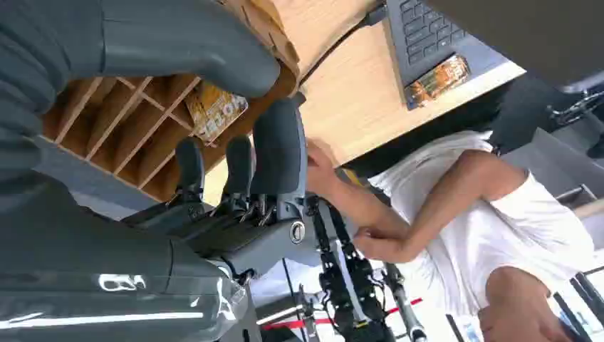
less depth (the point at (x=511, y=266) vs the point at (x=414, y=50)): the point at (x=414, y=50)
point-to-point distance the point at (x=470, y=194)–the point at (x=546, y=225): 5.3in
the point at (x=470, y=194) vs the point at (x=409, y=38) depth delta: 7.1in
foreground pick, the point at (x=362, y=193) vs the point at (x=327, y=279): the point at (x=362, y=193)
